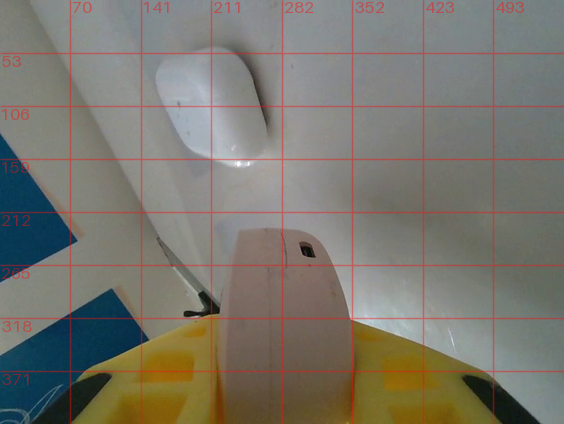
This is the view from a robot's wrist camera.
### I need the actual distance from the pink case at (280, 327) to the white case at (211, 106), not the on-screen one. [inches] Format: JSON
{"estimate_in": 3.2}

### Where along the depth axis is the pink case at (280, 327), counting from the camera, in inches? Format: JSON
{"estimate_in": 2.6}

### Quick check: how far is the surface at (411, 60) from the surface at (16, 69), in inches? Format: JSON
{"estimate_in": 25.3}

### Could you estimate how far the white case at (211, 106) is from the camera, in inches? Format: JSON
{"estimate_in": 4.7}

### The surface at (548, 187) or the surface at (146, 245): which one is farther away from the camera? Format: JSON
{"estimate": "surface at (146, 245)"}

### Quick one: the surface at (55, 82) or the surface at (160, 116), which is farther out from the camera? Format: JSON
{"estimate": "surface at (55, 82)"}

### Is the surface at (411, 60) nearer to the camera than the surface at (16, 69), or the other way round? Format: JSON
{"estimate": "surface at (411, 60)"}

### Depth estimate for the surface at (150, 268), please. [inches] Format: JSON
{"estimate_in": 29.1}

